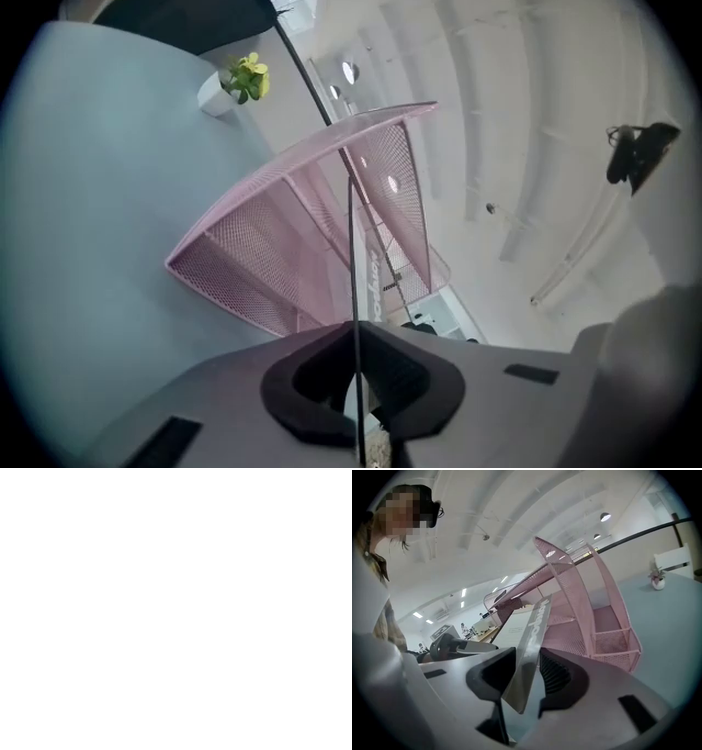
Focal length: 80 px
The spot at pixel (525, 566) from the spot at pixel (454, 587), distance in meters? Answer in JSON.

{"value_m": 3.42}

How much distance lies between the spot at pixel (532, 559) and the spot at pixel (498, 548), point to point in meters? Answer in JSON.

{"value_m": 2.19}

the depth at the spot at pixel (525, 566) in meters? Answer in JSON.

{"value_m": 4.17}

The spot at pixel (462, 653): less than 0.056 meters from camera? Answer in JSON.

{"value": false}

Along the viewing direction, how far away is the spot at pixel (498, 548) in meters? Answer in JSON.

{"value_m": 3.11}

